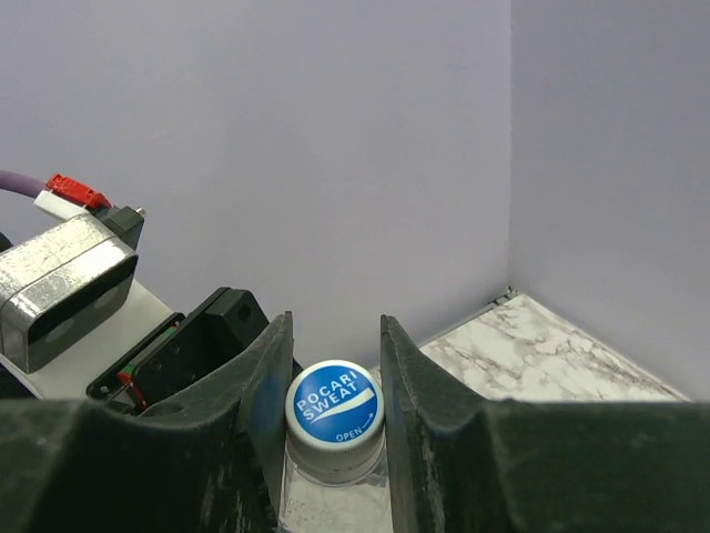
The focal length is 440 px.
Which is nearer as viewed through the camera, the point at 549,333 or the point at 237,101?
the point at 237,101

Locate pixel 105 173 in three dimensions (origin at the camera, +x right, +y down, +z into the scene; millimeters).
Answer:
(-295, -112, 503)

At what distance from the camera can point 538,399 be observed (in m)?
0.719

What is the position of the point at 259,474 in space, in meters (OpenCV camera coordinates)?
(-0.019, 0.038, 0.081)

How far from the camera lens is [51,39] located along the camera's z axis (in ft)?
1.407

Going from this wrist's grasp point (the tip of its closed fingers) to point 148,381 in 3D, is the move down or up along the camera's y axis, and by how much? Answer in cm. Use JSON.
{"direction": "down", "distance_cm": 2.4}

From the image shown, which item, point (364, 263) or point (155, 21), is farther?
point (364, 263)

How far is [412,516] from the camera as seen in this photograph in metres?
0.070

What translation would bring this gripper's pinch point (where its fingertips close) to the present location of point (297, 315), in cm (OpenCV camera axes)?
(-9.6, 5.8, 58.2)

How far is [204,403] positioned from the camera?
0.078 m

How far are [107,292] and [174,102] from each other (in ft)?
1.392

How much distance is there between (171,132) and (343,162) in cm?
23.8

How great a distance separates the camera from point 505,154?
0.795 metres

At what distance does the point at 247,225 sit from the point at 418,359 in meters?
0.548

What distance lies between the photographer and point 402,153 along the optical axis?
68.6 cm

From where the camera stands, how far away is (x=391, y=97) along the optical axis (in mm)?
633

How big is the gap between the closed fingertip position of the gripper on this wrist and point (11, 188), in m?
0.135

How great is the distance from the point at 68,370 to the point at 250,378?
11.1 centimetres

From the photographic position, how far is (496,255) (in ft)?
2.993

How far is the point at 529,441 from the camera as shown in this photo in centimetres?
3.2

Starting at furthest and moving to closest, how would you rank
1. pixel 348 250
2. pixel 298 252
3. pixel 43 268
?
pixel 348 250 → pixel 298 252 → pixel 43 268

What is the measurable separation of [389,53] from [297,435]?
1.963 ft

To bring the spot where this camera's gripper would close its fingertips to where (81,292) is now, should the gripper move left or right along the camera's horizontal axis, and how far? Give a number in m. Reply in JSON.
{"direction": "left", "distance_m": 0.083}

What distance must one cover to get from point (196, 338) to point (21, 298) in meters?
0.073

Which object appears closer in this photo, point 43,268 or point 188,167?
point 43,268

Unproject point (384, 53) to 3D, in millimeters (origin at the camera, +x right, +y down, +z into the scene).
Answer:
(36, -299, 599)

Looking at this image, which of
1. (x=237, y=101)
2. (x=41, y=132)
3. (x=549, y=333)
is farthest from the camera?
(x=549, y=333)
